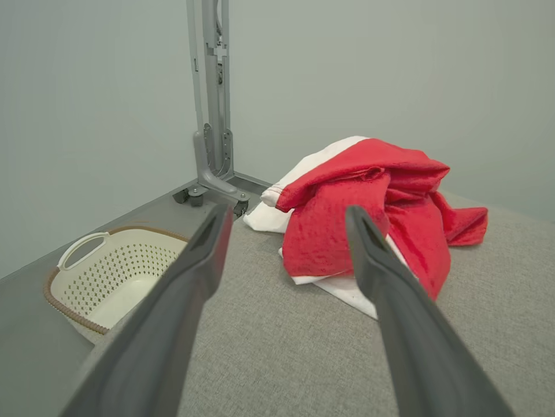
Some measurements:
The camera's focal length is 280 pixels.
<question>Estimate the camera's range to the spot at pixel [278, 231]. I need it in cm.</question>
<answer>32.6 cm</answer>
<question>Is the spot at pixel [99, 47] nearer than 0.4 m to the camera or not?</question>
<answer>no</answer>
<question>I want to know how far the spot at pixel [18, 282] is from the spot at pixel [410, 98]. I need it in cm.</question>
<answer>101.2 cm</answer>
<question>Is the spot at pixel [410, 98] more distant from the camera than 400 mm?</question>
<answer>yes</answer>
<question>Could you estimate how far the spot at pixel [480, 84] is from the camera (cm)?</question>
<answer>58.6 cm</answer>
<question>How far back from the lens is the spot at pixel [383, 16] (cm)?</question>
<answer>62.0 cm</answer>
